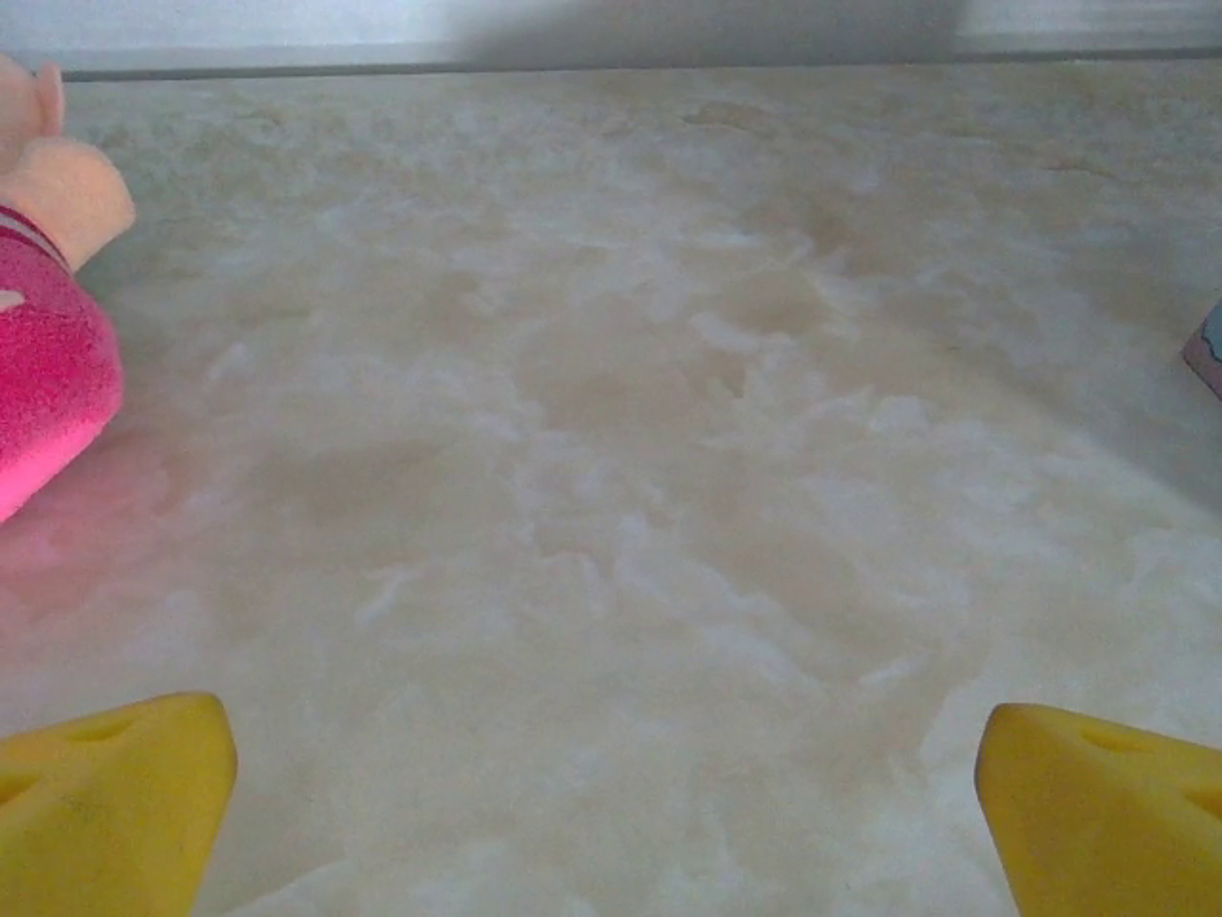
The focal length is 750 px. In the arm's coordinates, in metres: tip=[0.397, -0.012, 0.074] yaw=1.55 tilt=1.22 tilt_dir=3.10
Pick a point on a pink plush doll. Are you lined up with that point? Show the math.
Pink plush doll: pixel (65, 201)
Where the gripper would land if lowered vertically: (596, 878)
Error right in the image ≈ -0.145 m
Error up in the image ≈ 0.144 m
Image right, in the arm's axes = (cos(yaw), sin(yaw)) = (cos(1.55), sin(1.55)) = (0.021, 1.000)
Image up, in the arm's axes = (-sin(yaw), cos(yaw)) = (-1.000, 0.021)
Move = error right × image right + error up × image up = -0.145 × (0.021, 1.000) + 0.144 × (-1.000, 0.021) = (-0.147, -0.142) m
Goal = tip + move = (0.397, -0.012) + (-0.147, -0.142) = (0.250, -0.154) m
Distance to move = √((-0.147)² + (-0.142)²) = 0.204 m
Lined up (within 0.02 m)? 0.204 ≥ 0.02, so no
